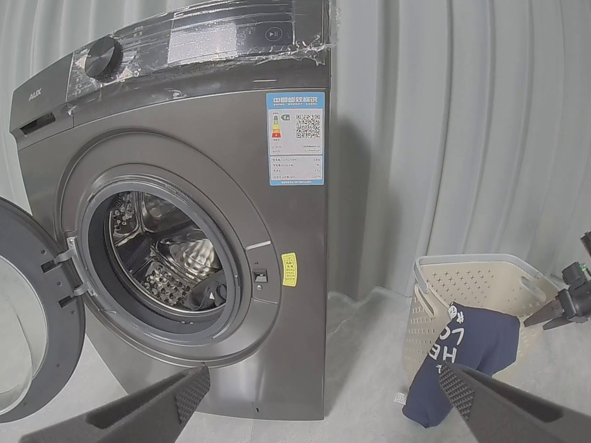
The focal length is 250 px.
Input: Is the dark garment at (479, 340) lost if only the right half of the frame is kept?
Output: no
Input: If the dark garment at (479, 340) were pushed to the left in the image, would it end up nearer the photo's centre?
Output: yes
